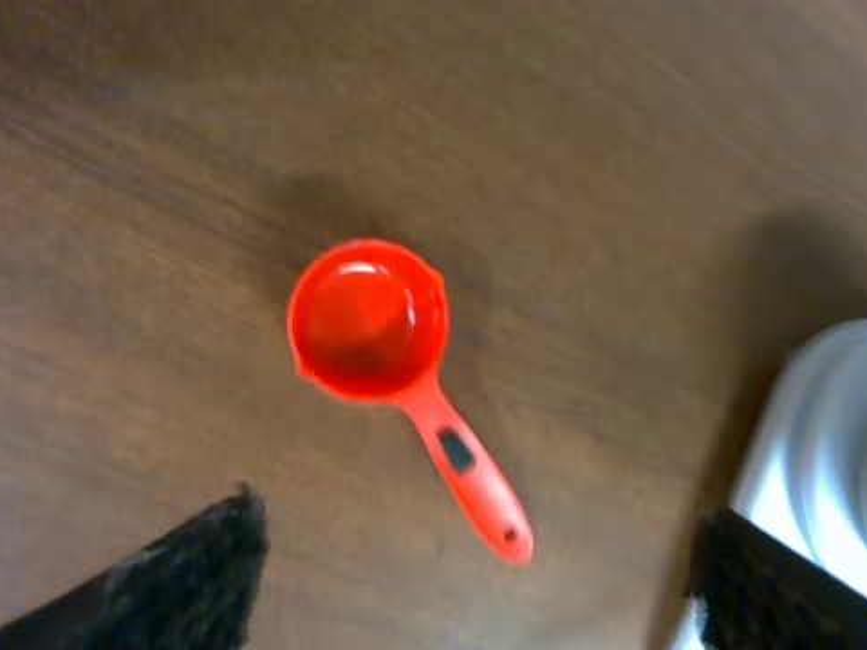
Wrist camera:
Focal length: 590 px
In the approach direction, what's the distance between the fingertips and the scoop at (x=369, y=298)?
[1] 43.8 centimetres
[2] 24.9 centimetres
[3] 14.2 centimetres
3
The scoop at (x=369, y=298) sits on which side of the fingers, left or right?
[1] left
[2] right
1
